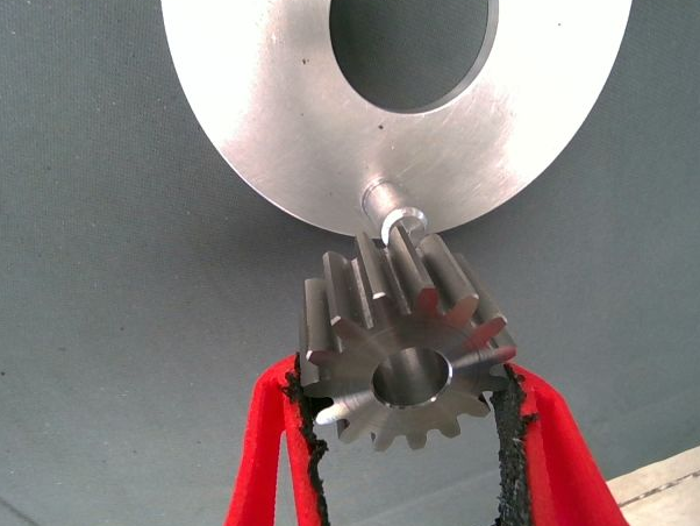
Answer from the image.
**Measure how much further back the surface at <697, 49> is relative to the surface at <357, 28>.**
2.7 centimeters

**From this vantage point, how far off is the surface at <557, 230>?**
18.3 centimeters

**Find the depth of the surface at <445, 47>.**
13.7 centimeters

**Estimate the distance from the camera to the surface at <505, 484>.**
8.0 centimeters

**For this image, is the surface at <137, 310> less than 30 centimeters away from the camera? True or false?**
true

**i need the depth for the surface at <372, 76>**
13.7 centimeters

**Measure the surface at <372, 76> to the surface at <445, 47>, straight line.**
2.4 centimeters

